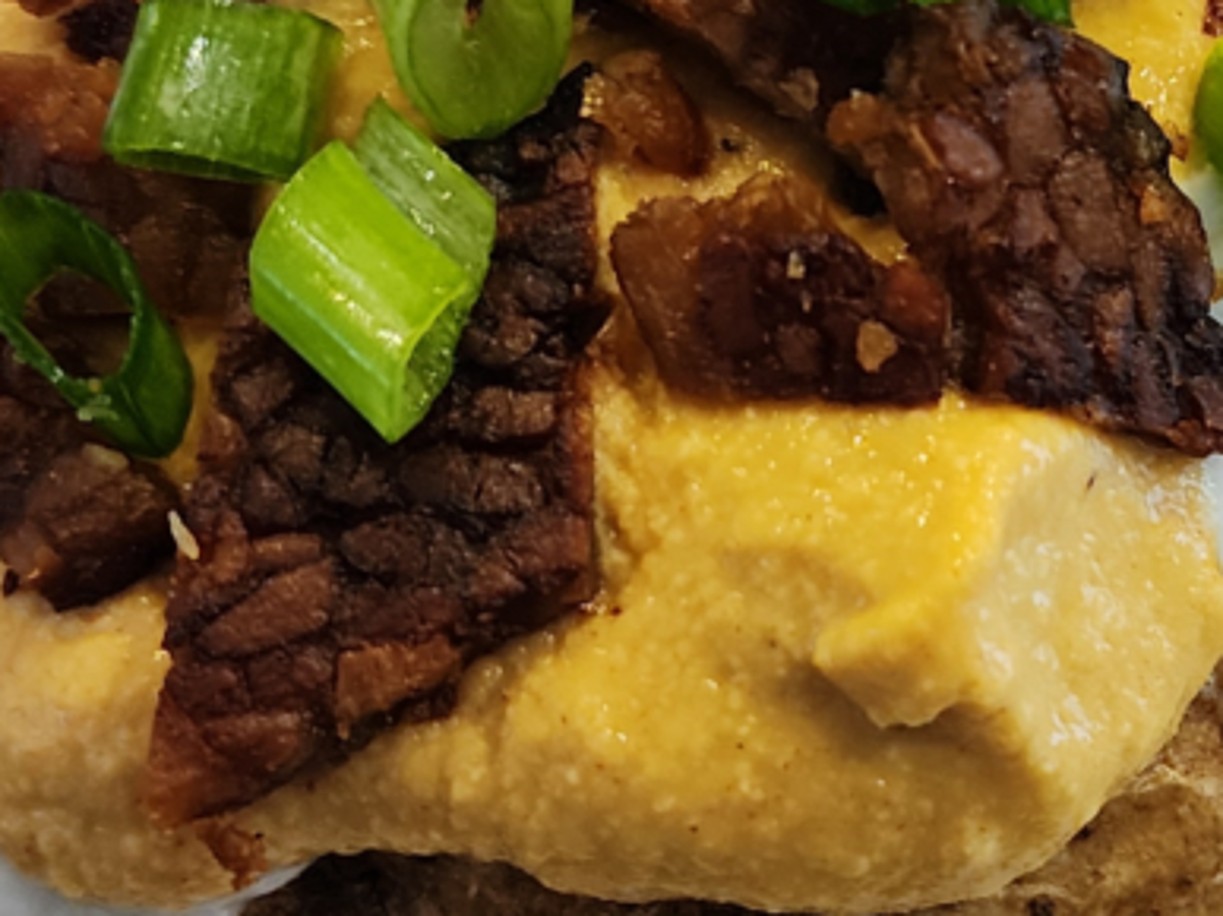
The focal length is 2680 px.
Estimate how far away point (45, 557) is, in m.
0.12
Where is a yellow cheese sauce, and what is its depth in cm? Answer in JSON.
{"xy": [921, 535], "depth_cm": 11.5}
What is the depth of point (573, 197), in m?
0.12
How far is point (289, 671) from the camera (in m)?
0.12
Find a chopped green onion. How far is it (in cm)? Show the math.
Pixel: (377, 266)
Edge pixels: (377, 431), (387, 105)
Apparent span = sqrt((387 - 377)^2 + (431 - 105)^2) = 326 px
Physical span: about 1.5 cm
Distance from the camera = focal length * physical span / apparent span = 2680 * 1.5 / 326 = 12.3 cm
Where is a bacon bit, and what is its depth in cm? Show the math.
Pixel: (377, 519)
Edge pixels: (181, 816), (595, 137)
Apparent span = sqrt((595 - 181)^2 + (816 - 137)^2) = 795 px
Physical span: about 3.5 cm
Distance from the camera = focal length * physical span / apparent span = 2680 * 3.5 / 795 = 11.8 cm
